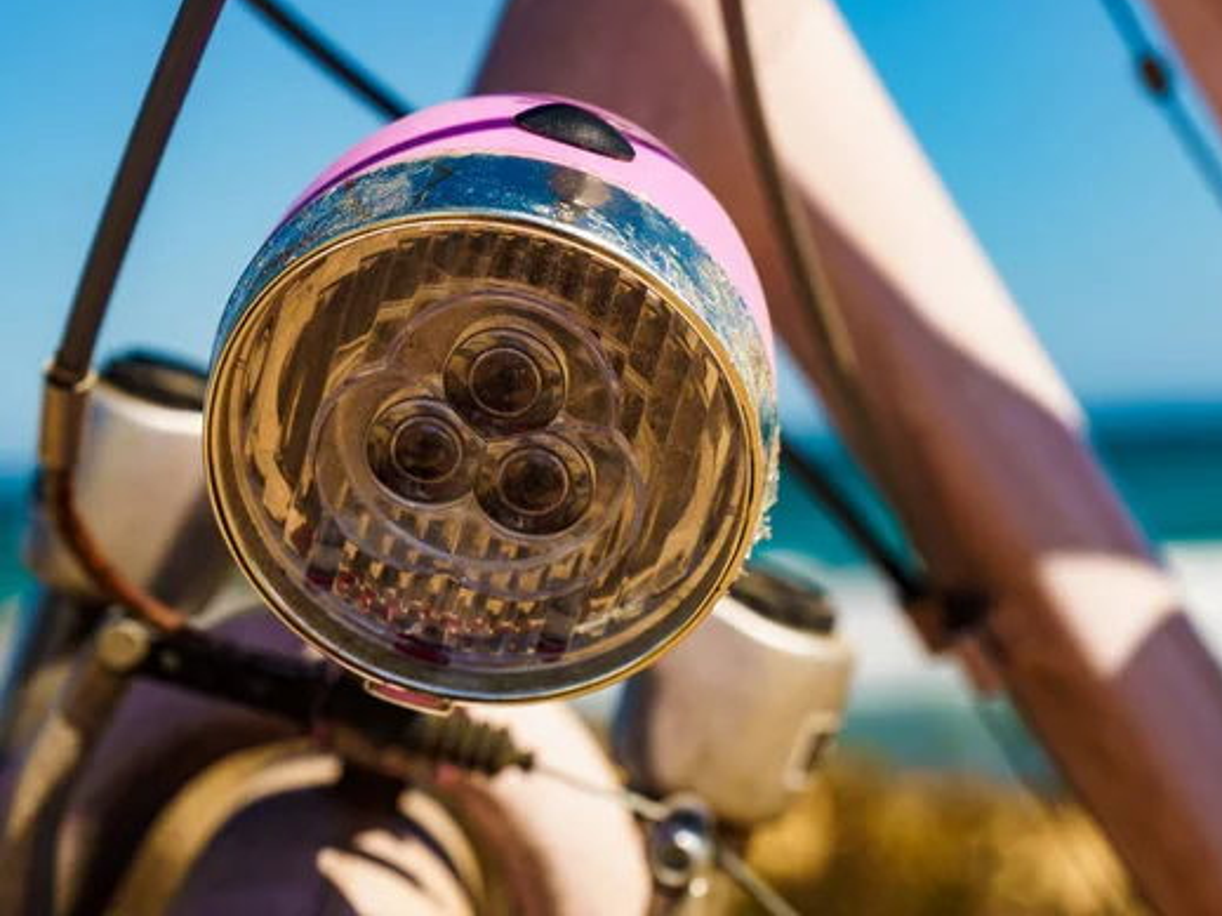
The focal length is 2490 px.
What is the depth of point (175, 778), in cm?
42.6
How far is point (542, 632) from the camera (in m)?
0.333
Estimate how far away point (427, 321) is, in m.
0.326
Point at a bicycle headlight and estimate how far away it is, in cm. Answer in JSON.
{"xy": [497, 403], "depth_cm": 33.0}
